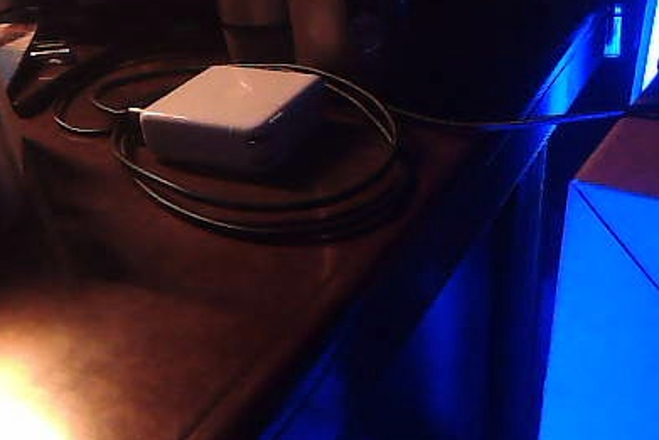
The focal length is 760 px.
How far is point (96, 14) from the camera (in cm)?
65.9
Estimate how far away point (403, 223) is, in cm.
36.9
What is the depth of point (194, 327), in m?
0.312
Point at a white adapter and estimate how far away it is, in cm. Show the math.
Pixel: (236, 118)
Edges: (140, 111), (313, 124)
Span in the image = √((313 - 140)² + (124 - 111)²) = 173 px
Real span ≈ 9.5 cm
Depth = focal length · real span / span in the image = 760 · 9.5 / 173 = 41.7 cm
